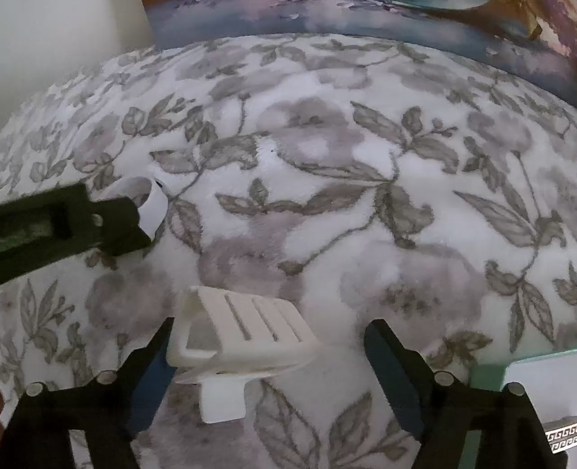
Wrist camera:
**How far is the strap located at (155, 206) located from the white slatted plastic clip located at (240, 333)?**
Approx. 0.101 meters

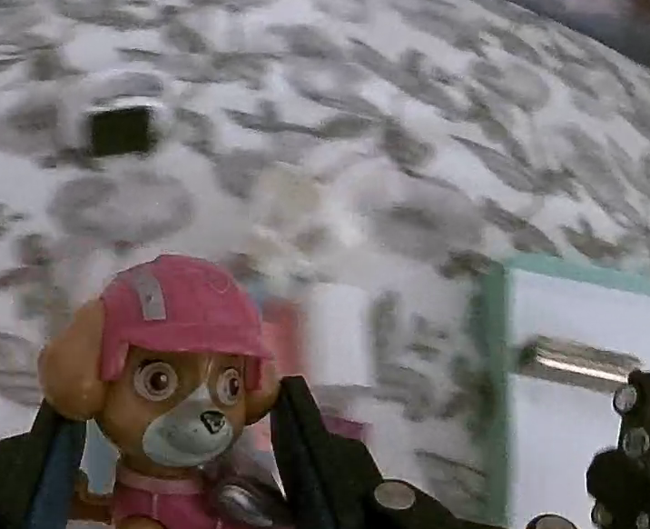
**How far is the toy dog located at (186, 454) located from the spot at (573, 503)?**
Approx. 0.241 meters

